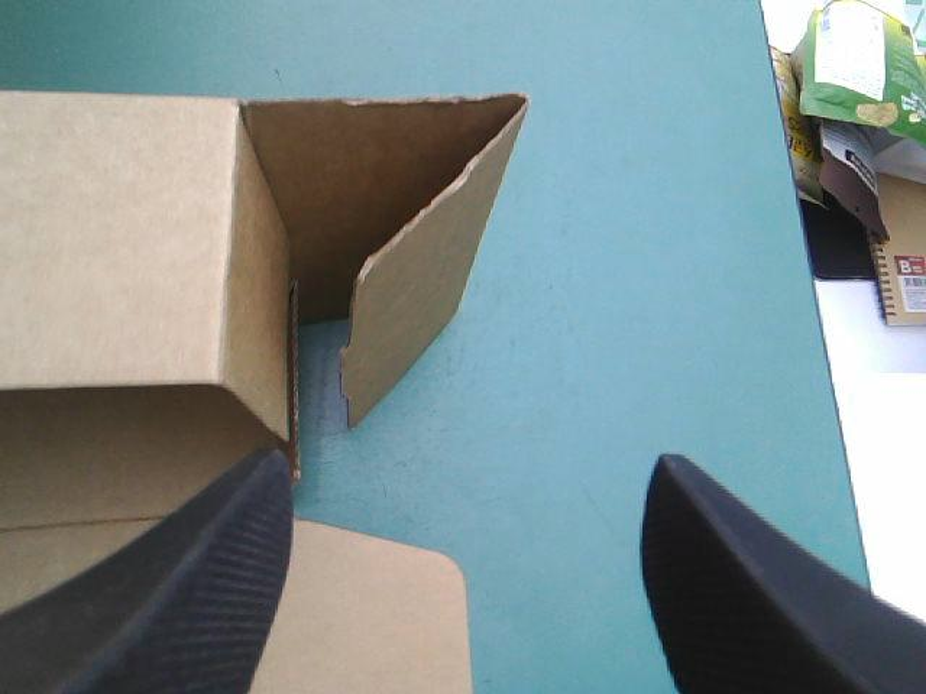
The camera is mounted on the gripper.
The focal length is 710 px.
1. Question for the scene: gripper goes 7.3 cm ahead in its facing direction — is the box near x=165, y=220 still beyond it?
yes
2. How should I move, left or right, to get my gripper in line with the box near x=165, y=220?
Going by the photo, left.
